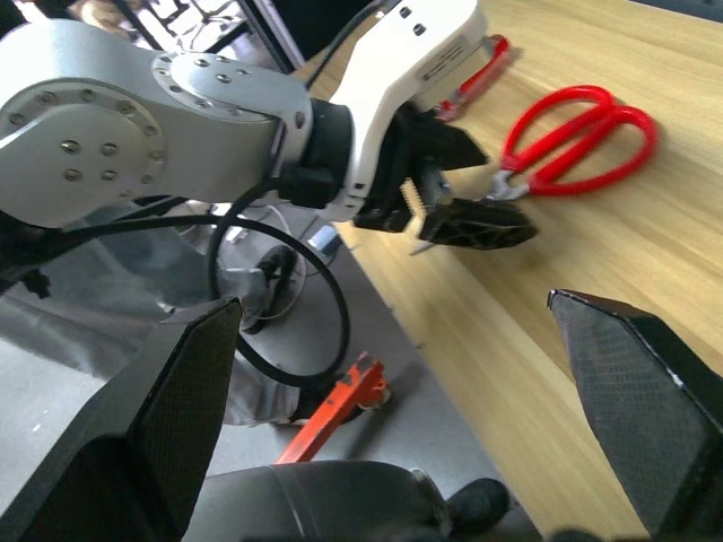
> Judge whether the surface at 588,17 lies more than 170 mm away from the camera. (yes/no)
yes
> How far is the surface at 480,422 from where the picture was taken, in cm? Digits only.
21.9
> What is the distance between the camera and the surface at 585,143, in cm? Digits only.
27.1
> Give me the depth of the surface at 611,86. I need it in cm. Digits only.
29.5
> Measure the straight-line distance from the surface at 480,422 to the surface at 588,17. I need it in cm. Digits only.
32.5
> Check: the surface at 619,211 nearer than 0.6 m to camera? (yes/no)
yes
